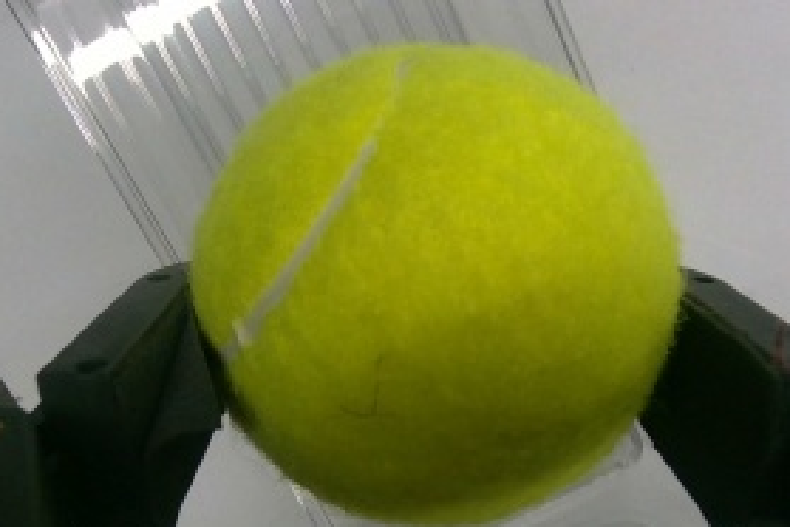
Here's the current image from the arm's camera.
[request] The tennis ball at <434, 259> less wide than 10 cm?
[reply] Yes.
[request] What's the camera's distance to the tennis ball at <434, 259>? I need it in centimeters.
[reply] 6.4 cm.
